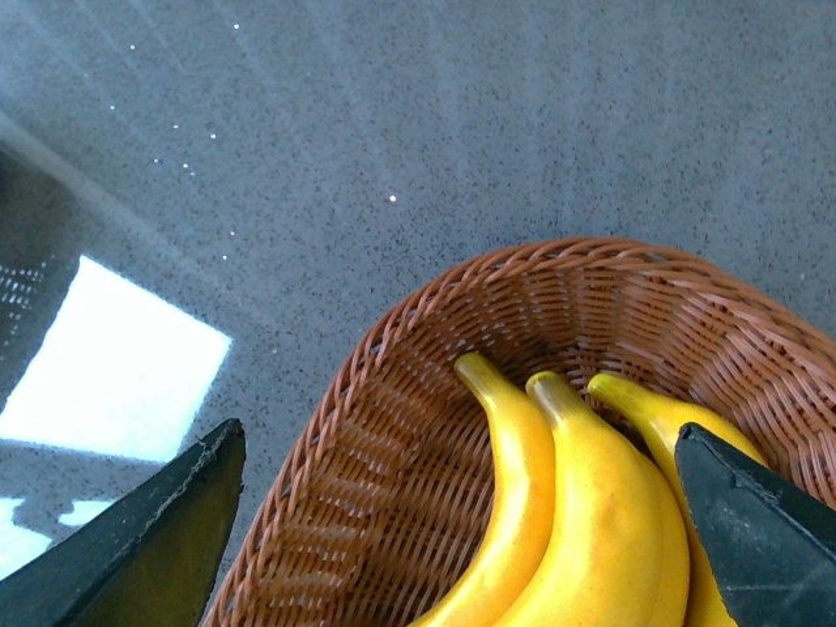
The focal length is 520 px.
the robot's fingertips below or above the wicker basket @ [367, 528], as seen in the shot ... above
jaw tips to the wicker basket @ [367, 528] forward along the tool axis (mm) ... 100
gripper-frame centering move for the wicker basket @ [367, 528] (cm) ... left by 3.4 and down by 15.5
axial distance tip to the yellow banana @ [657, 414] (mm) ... 107
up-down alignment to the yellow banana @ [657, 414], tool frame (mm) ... down by 86
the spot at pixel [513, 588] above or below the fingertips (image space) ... below
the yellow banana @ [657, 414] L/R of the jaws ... right
